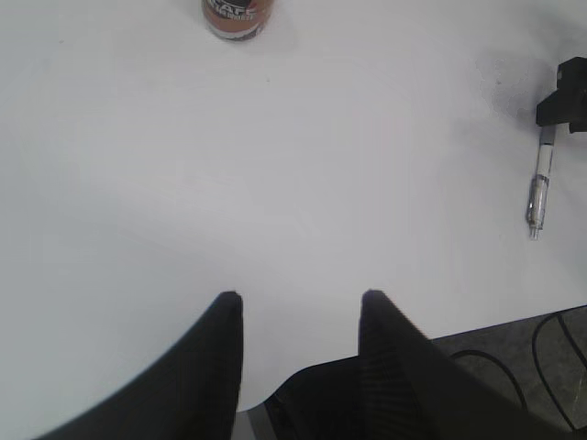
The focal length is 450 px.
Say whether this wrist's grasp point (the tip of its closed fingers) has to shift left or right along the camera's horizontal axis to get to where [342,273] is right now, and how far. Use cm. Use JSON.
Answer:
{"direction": "right", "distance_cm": 4.2}

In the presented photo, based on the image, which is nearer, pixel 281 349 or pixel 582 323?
pixel 281 349

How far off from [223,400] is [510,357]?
1674 mm

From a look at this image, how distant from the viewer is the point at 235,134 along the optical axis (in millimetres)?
392

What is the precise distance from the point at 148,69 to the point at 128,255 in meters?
0.15

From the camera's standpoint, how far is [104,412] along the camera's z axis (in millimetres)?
68

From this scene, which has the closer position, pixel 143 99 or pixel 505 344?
pixel 143 99

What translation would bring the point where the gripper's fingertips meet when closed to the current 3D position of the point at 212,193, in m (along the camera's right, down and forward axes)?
(-0.072, -0.041, 0.266)

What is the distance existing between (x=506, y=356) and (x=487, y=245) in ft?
4.23

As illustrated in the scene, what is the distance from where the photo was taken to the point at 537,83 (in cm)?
45.4

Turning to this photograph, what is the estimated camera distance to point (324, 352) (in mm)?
403

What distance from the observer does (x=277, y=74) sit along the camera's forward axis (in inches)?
15.80

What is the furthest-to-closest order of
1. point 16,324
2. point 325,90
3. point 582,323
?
point 582,323, point 325,90, point 16,324

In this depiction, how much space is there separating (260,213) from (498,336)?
4.578ft

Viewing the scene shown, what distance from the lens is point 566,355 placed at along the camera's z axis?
1583 millimetres

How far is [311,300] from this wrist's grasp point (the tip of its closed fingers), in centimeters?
28.7

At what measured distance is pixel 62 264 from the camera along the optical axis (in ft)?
1.18

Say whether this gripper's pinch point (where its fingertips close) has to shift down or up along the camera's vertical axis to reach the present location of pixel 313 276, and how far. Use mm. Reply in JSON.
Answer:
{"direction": "down", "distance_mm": 32}

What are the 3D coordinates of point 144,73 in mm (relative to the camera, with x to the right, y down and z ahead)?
(-125, -109, 378)

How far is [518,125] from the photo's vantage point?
17.65 inches

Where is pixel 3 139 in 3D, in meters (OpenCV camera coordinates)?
(-0.227, -0.051, 0.355)

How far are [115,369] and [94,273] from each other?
0.260 feet

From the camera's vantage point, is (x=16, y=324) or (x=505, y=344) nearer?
(x=16, y=324)

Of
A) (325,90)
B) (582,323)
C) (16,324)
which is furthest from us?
(582,323)

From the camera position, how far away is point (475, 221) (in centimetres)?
43.7

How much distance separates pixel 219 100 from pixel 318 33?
11.0cm

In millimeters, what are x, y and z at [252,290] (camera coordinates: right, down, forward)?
(-36, 74, 391)
